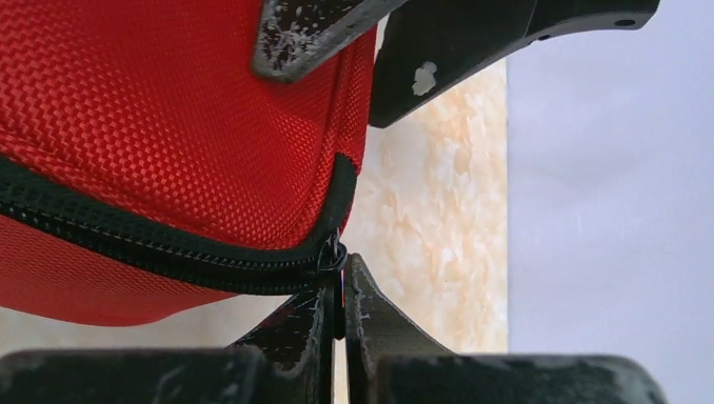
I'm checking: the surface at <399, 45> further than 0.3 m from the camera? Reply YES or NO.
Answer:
NO
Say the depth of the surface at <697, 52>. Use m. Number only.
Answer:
0.359
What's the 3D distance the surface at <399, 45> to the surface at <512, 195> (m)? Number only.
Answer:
0.307
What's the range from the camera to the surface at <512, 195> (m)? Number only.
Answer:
0.461
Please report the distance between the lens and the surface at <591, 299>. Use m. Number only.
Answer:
0.395
